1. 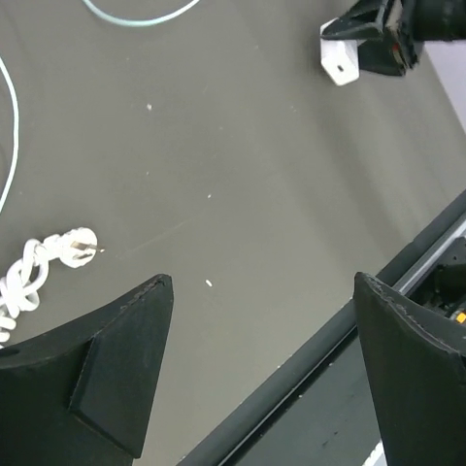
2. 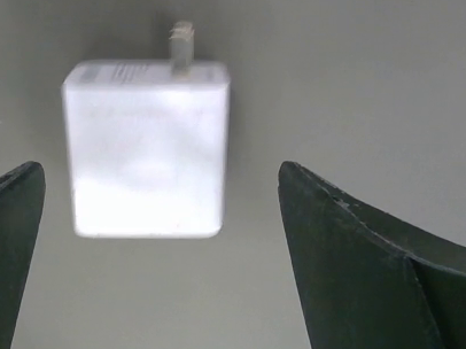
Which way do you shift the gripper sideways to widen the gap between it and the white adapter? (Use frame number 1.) left
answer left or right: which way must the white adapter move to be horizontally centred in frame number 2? right
